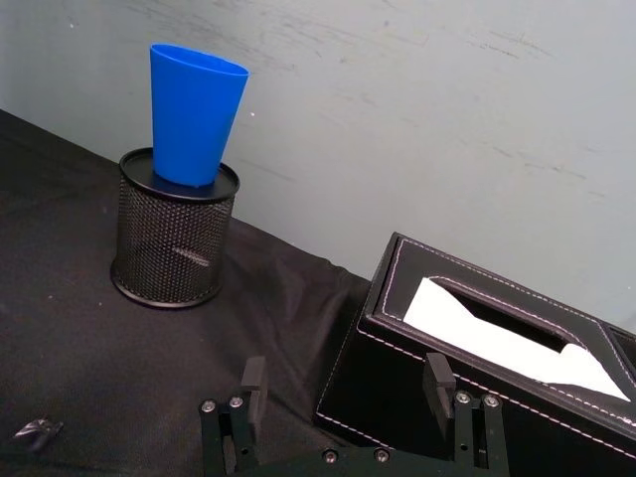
<question>What's the as-the-crow-flies distance from the spot at x=479, y=282 to the black leather tissue box at x=477, y=369?</question>
<answer>10.0 cm</answer>
<question>the depth at the blue cup at x=194, y=113?</question>
<answer>24.2 cm</answer>
<question>So how far away from us is the black leather tissue box at x=477, y=369 in this picture?</question>
<answer>20.0 cm</answer>
<question>Depth-wise, which is further back, the spot at x=531, y=131 or the spot at x=245, y=319?</question>
<answer>the spot at x=531, y=131</answer>
<question>What's the camera's distance to the spot at x=420, y=424?</question>
<answer>22.4 cm</answer>
